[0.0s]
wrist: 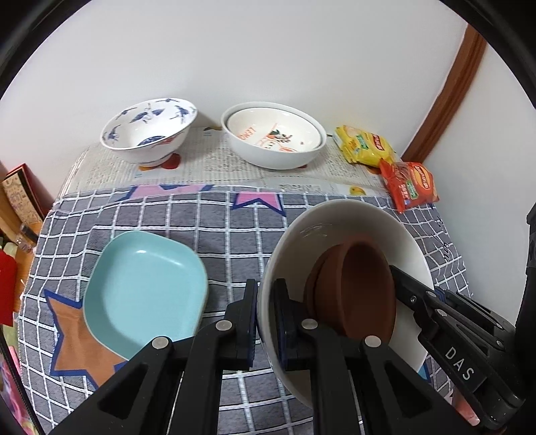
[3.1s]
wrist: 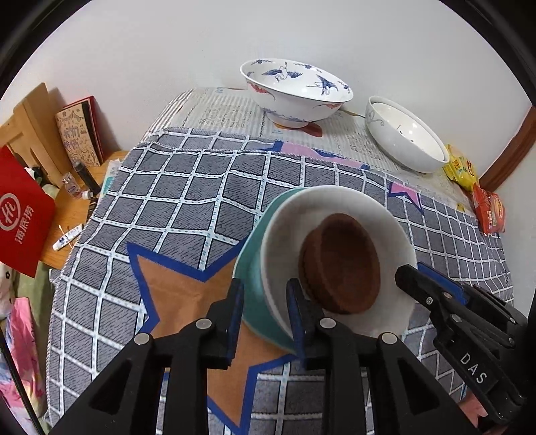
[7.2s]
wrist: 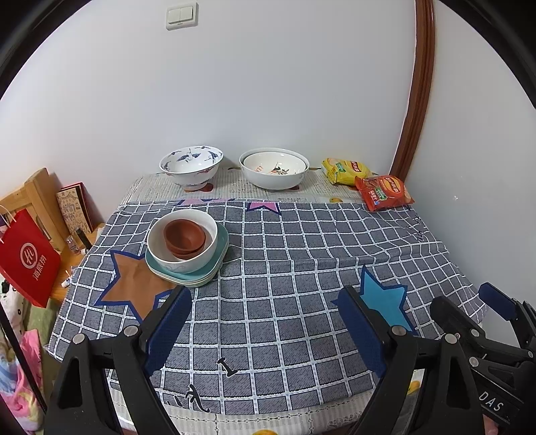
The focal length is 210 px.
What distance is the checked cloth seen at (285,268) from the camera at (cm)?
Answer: 35.0 centimetres.
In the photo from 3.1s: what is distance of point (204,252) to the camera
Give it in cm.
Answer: It's 16.6 centimetres away.
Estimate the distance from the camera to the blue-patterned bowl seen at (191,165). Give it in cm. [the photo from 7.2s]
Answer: The blue-patterned bowl seen at (191,165) sits about 58.6 centimetres away.
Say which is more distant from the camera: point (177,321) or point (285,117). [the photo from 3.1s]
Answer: Point (285,117), it's more distant.
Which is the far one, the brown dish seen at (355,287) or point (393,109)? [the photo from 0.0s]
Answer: Point (393,109) is the farther one.
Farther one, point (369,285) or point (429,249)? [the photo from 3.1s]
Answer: It's point (429,249).
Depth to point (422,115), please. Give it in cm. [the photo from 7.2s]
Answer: Its depth is about 49.9 centimetres.
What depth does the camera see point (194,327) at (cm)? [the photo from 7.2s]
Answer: Its depth is about 27.0 centimetres.
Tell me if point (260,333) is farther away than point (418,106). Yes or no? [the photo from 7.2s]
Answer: No
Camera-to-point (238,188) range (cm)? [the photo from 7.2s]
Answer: Approximately 55.5 centimetres.
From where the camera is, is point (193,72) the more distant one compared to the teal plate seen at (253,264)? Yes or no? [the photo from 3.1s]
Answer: Yes
